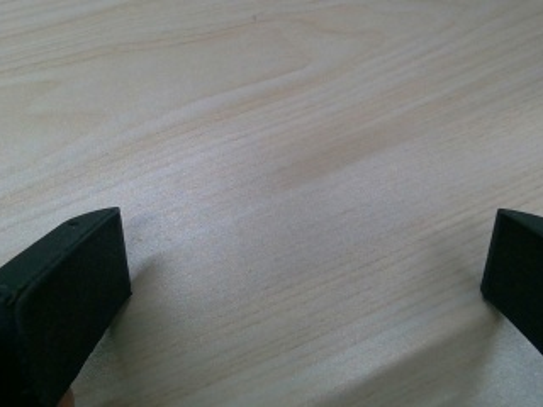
The spot at pixel (301, 38) sits 141 millimeters from the camera.
The distance from the spot at pixel (301, 38) to the spot at pixel (380, 272) is 93 millimeters.
For the spot at pixel (202, 334) versus the spot at pixel (433, 158), closer to the camera is the spot at pixel (202, 334).
A string stretched from the spot at pixel (433, 158) to the spot at pixel (211, 389) would measure 95 millimeters.
Measured point to point, the spot at pixel (435, 243) and the spot at pixel (202, 334) are 70 millimeters apart.
The spot at pixel (435, 243) sits 107 millimeters from the camera.
